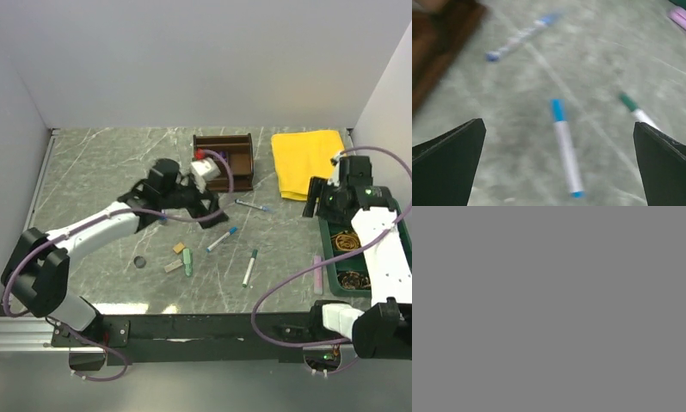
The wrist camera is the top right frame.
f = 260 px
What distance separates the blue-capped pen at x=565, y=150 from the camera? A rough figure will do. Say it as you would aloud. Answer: Thirty-three centimetres.
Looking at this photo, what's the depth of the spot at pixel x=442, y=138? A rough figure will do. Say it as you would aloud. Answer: Twelve centimetres.
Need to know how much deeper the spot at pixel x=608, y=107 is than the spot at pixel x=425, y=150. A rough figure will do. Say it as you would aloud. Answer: Twenty-six centimetres.
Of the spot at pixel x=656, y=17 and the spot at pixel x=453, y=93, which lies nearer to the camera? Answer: The spot at pixel x=453, y=93.
